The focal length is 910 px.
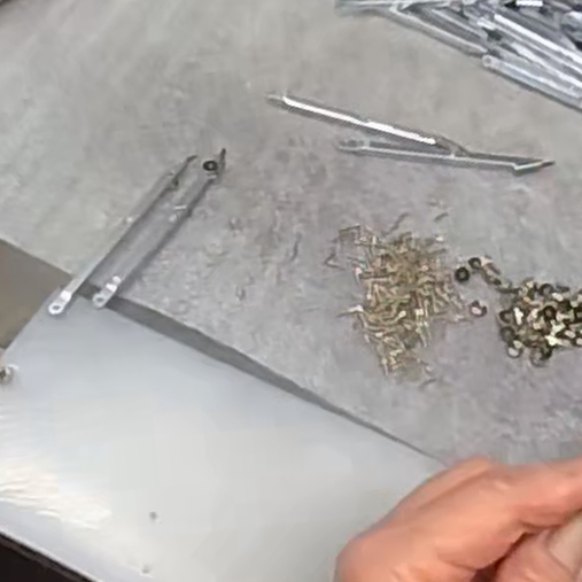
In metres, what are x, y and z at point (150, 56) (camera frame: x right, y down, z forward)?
(-0.065, -0.109, 0.423)

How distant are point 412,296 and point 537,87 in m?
0.131

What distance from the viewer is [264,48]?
1.415 feet

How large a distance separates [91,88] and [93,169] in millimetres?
44

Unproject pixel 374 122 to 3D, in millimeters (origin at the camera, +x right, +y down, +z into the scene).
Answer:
(38, -76, 413)

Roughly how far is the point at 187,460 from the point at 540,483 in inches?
5.57

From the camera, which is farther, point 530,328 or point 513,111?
point 513,111

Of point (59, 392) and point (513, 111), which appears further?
point (513, 111)

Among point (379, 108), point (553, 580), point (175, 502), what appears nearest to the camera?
point (553, 580)

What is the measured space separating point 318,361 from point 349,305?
0.028 m

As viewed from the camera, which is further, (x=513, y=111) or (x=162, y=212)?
(x=513, y=111)

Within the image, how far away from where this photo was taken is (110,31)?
16.85 inches

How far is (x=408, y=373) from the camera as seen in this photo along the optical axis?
0.361m

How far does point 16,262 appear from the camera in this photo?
1.207 ft

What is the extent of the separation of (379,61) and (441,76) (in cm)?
3.0

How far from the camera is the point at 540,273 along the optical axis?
386 millimetres

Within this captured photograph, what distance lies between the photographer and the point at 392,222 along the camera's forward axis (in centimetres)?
39.5

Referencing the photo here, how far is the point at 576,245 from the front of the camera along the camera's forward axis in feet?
1.289

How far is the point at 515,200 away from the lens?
402 mm

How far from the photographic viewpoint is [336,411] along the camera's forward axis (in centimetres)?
35.1

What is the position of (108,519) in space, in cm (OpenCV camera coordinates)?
(-6.5, 8.1, 32.0)

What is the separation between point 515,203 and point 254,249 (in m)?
0.117

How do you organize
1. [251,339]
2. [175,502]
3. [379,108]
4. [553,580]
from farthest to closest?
1. [379,108]
2. [251,339]
3. [175,502]
4. [553,580]
